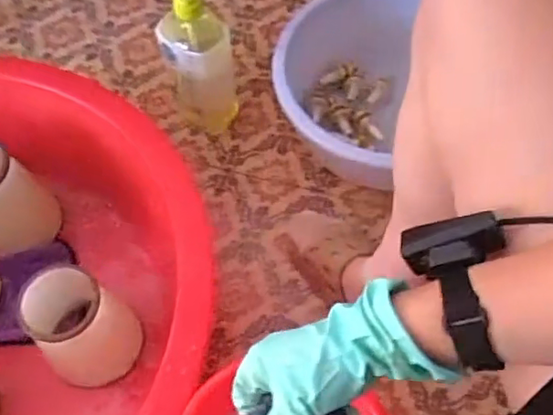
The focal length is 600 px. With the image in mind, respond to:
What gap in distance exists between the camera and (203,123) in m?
0.98

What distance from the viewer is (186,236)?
69.8cm

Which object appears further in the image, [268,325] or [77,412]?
[268,325]

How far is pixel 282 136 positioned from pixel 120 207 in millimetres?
298

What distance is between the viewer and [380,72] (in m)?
1.06

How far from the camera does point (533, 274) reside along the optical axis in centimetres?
38.6

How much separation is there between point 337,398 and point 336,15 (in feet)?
2.35

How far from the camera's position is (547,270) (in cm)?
38.3

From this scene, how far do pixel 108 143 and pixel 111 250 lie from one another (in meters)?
0.17

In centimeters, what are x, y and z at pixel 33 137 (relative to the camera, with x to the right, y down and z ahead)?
(-34.5, -9.6, 86.6)

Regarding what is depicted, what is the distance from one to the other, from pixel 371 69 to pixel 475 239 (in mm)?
690

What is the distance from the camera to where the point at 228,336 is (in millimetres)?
809

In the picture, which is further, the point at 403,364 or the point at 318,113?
the point at 318,113

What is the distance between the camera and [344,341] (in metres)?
0.41

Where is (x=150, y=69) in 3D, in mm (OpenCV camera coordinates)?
(-221, -237, 1087)

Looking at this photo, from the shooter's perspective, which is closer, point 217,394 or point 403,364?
point 403,364

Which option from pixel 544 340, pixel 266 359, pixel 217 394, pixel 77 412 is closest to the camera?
pixel 544 340

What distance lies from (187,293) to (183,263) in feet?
0.13

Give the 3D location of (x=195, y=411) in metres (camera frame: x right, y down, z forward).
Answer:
(-0.080, 0.202, 0.573)

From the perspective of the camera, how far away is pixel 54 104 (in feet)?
2.69

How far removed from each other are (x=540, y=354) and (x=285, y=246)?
509 mm

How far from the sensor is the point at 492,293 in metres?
0.39

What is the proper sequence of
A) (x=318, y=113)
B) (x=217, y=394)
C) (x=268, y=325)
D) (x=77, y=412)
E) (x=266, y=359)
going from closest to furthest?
1. (x=266, y=359)
2. (x=217, y=394)
3. (x=77, y=412)
4. (x=268, y=325)
5. (x=318, y=113)
